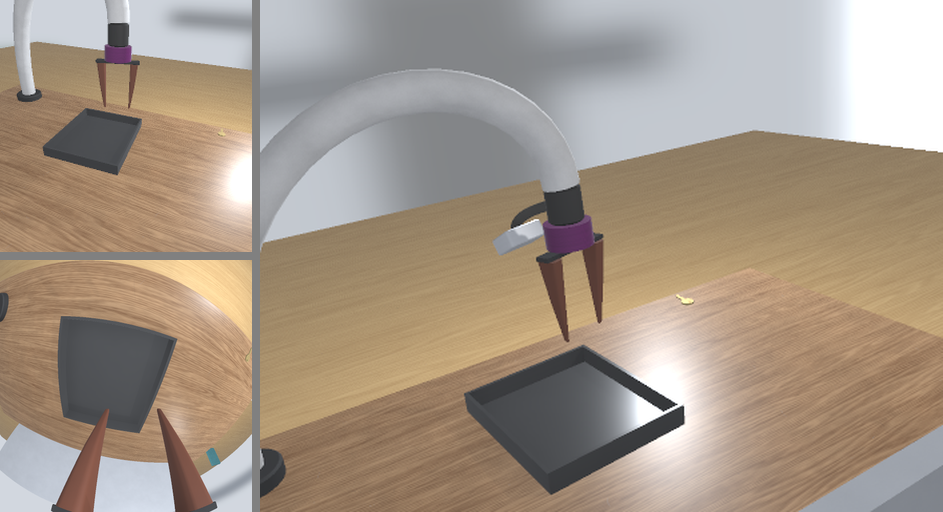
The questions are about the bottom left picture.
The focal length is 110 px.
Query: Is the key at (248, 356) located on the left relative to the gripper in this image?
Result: No
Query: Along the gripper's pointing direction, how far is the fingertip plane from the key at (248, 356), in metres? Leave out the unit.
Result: 0.098
